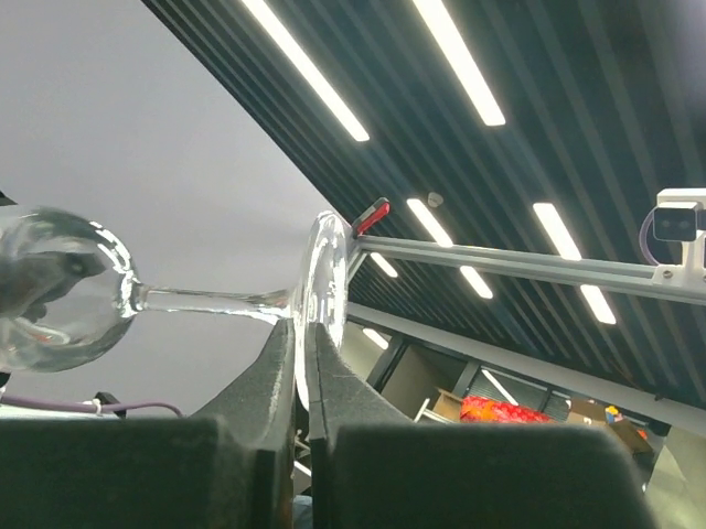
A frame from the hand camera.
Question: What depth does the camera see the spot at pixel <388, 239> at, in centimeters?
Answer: I'd say 103.5cm.

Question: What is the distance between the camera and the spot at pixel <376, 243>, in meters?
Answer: Close to 1.059m.

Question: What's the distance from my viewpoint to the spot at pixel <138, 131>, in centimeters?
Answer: Roughly 76.7cm.

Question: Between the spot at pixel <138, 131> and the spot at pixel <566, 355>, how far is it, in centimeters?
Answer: About 423.1cm, straight-line.

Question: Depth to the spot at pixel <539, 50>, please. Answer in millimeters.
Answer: The camera is 1931mm from the spot at pixel <539, 50>.

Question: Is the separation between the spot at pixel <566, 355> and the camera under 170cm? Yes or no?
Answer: No.

